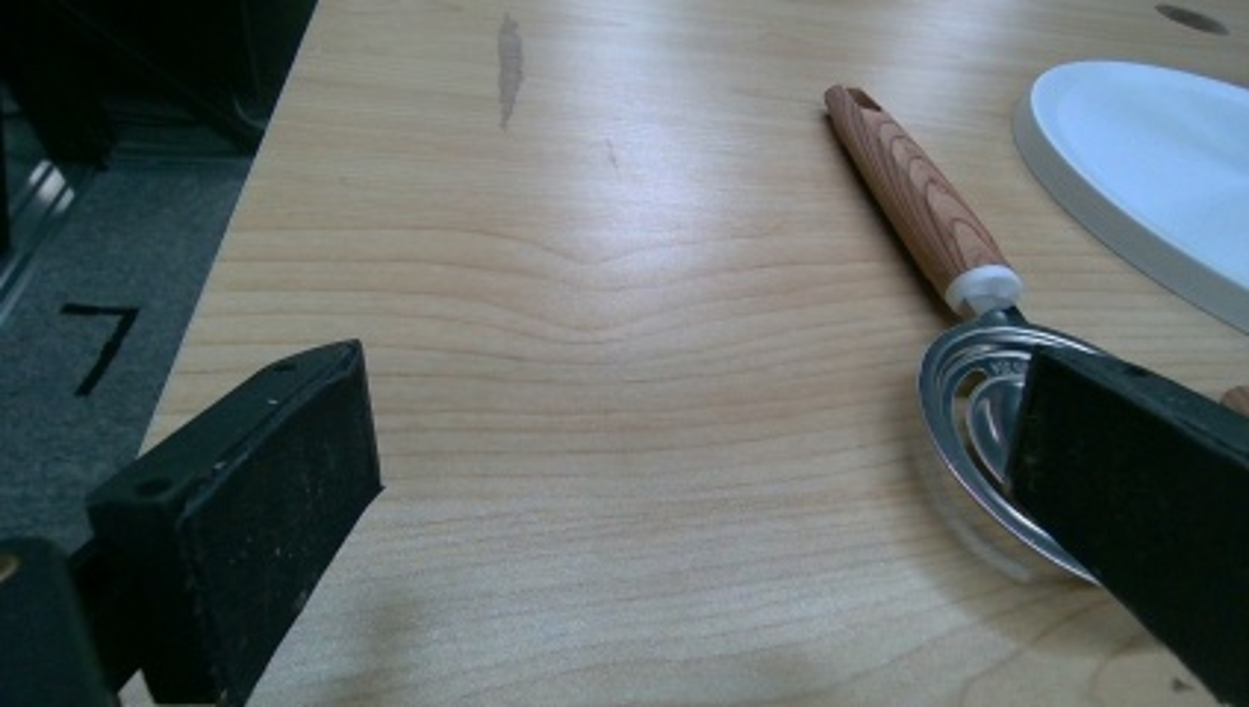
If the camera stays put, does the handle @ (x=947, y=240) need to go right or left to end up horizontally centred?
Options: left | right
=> left
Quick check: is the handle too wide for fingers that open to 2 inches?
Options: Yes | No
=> No
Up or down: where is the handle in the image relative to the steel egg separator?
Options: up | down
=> up
